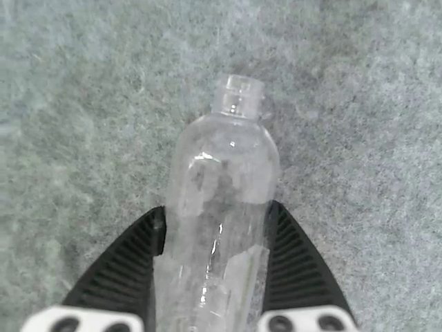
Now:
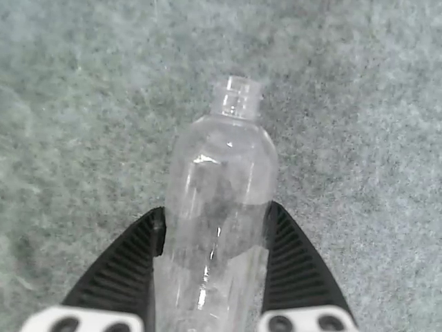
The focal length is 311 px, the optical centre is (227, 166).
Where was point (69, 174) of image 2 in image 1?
[120, 187]
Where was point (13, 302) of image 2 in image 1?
[54, 302]
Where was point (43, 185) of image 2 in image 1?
[95, 195]
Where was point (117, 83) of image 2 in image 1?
[173, 106]
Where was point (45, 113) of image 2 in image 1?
[104, 129]
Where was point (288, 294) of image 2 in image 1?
on the gripper
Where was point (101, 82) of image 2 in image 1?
[158, 104]
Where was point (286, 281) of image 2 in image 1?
on the gripper
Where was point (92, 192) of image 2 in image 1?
[138, 205]
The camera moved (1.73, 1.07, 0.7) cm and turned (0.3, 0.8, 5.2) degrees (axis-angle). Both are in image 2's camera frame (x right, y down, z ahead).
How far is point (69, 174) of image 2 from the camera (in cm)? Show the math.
Same point in image 1: (120, 187)
Lens distortion: small
Corrected for the turn = (120, 187) rotated by (-0.3, -0.8, -5.2) degrees = (118, 199)
Shift in x = 118 - 69 = 49 px
Pixels from centre = 118 - 227 = -109 px
Depth = (focal length * move right - pixels from centre * move ahead) / shift = (311 * 1.73 - (-109) * 0.7) / 49 = (538.03 - (-76.3)) / 49 = 614.33 / 49 = 12.5 cm
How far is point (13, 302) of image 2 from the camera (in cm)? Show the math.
Same point in image 1: (54, 302)
Lens distortion: small
Corrected for the turn = (54, 302) rotated by (-0.3, -0.8, -5.2) degrees = (61, 320)
Shift in x = 61 - 13 = 48 px
Pixels from centre = 61 - 227 = -166 px
Depth = (focal length * move right - pixels from centre * move ahead) / shift = (311 * 1.73 - (-166) * 0.7) / 48 = (538.03 - (-116.2)) / 48 = 654.23 / 48 = 13.6 cm
